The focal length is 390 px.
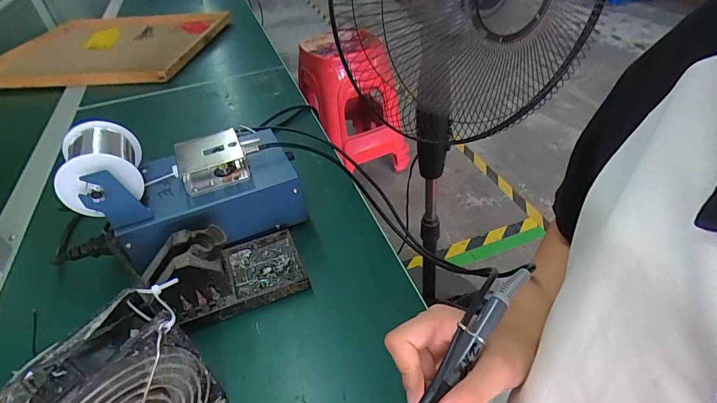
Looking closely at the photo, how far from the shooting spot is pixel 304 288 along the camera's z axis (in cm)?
38.4

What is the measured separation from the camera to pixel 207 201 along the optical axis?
1.283ft

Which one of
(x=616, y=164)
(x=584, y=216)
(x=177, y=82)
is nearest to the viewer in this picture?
(x=616, y=164)

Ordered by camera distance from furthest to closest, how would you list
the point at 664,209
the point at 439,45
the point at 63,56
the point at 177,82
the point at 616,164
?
the point at 63,56, the point at 177,82, the point at 439,45, the point at 616,164, the point at 664,209

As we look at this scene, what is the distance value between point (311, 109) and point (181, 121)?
0.309 meters

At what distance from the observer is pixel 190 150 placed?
40.9cm

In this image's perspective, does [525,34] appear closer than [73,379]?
No

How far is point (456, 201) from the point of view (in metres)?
1.614

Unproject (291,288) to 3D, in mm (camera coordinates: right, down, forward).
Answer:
(-64, 84, 377)

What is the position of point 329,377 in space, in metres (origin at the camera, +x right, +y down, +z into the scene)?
(-0.023, 0.143, 0.320)

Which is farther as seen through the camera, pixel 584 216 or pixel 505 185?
pixel 505 185

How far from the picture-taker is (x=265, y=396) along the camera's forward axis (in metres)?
0.311

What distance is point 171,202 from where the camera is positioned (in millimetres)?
396

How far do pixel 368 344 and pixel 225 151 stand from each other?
239 mm

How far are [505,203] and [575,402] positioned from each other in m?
1.445

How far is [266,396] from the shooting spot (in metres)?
0.311

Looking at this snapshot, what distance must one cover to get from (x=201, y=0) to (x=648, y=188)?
5.815ft

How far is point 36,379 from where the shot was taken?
20.7 centimetres

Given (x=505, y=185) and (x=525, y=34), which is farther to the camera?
(x=505, y=185)

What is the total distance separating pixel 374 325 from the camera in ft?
1.167

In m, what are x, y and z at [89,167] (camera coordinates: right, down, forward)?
(-0.230, -0.029, 0.337)

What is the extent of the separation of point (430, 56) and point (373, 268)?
270 millimetres

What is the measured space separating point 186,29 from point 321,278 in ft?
3.367
